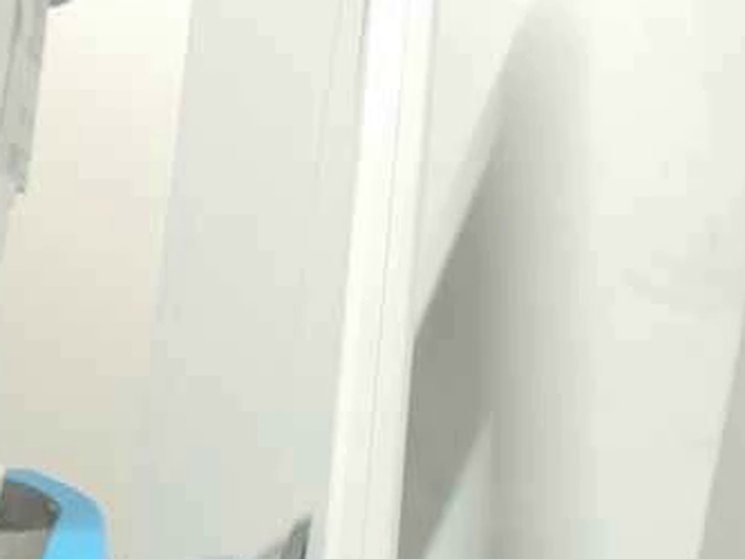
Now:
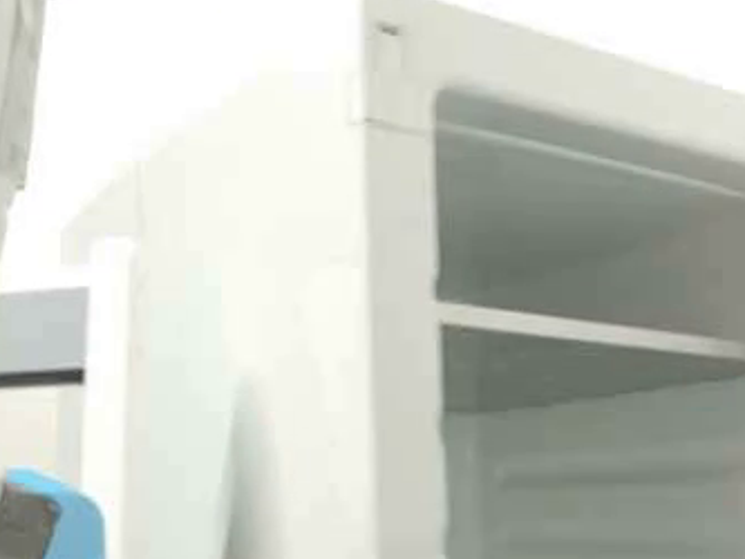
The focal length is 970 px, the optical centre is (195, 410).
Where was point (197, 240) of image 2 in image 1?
out of view
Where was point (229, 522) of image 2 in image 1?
[478, 196]
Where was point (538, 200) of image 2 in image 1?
out of view
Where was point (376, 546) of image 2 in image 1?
out of view
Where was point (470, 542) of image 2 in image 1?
hidden
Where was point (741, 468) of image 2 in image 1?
out of view
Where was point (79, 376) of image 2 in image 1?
out of view
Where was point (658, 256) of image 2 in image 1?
out of view
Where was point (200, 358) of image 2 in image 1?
out of view
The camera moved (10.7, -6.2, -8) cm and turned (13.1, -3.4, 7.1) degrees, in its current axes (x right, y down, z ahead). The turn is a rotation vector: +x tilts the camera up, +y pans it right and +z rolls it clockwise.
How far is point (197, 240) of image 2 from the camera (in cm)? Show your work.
Match in image 1: out of view, so can't triangulate
Estimated depth ~ 48.5 cm
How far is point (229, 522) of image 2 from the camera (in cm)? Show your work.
Match in image 1: (478, 196)
Lens distortion: small
Without the rotation = (478, 196) rotated by (-13.1, 3.4, -7.1) degrees = (518, 383)
Parallax in x = 518 - 229 = 289 px
Pixels from centre = 518 - 195 = 323 px
Depth = (focal length * move right - pixels from centre * move ahead) / parallax = (970 * 10.7 - 323 * (-8)) / 289 = (10379 - (-2584)) / 289 = 12963 / 289 = 44.9 cm
